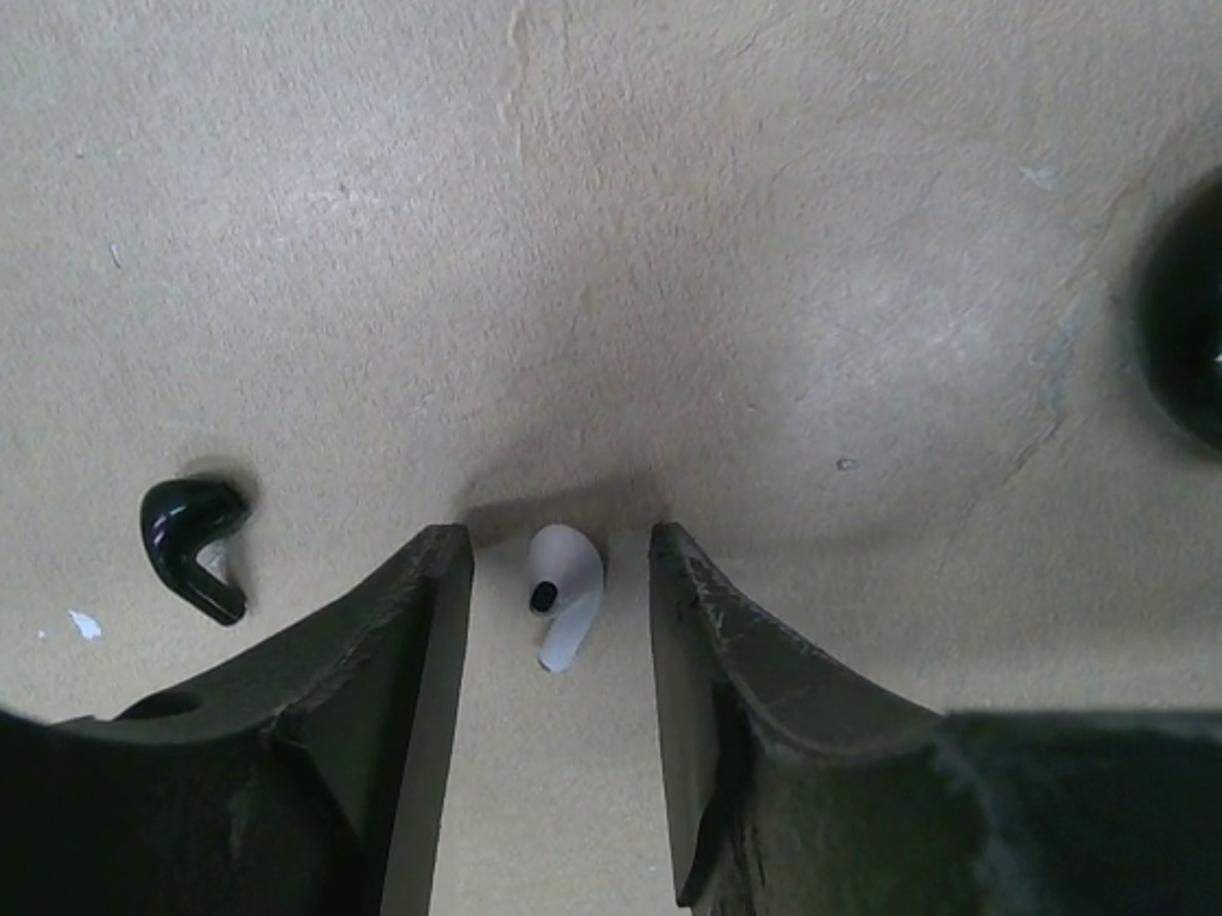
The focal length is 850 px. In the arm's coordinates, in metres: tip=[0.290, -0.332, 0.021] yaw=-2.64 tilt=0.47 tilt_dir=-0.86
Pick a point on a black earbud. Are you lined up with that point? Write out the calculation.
Black earbud: at (184, 512)
Where the gripper would land: (554, 541)
Offset right in the image ≈ -0.063 m
Offset up in the image ≈ 0.005 m
Image right, in the arm's axes = (cos(yaw), sin(yaw)) = (cos(-2.64), sin(-2.64)) = (-0.877, -0.481)
Image up, in the arm's axes = (-sin(yaw), cos(yaw)) = (0.481, -0.877)
Move = offset right × image right + offset up × image up = -0.063 × (-0.877, -0.481) + 0.005 × (0.481, -0.877) = (0.058, 0.026) m
Target = tip + move = (0.290, -0.332) + (0.058, 0.026) = (0.348, -0.306) m
Distance to move = √(0.058² + 0.026²) = 0.064 m
Lined up (within 0.02 m)? 0.064 ≥ 0.02, so no
